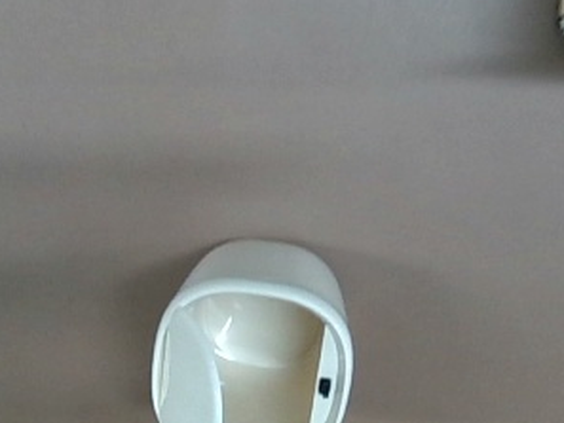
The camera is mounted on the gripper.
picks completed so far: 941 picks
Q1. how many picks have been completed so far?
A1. 941 picks

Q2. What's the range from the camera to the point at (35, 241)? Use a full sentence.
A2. The camera is separated from the point at (35, 241) by 24in.

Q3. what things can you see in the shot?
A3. a glossy off-white hollow object with a rounded rim, and a bit of something dark at the top right corner, on a plain greyish brown surface.

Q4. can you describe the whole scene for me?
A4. it's a slightly blurry view of a plain greyish brown surface with soft shadows across it. a shiny off-white hollow piece with a rounded rim and a small black mark inside sits at the bottom, cut off by the edge of the frame. only a sliver of something else pokes in at the top right.

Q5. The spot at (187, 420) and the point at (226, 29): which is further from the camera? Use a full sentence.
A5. For the spot at (187, 420) versus the point at (226, 29), the deeper object is the point at (226, 29).

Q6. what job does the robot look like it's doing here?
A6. can't tell from this photo

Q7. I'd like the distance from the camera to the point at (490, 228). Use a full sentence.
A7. Looking through the camera, the point at (490, 228) is about 23in away.

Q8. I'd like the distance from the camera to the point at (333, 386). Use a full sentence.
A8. Looking through the camera, the point at (333, 386) is about 19in away.

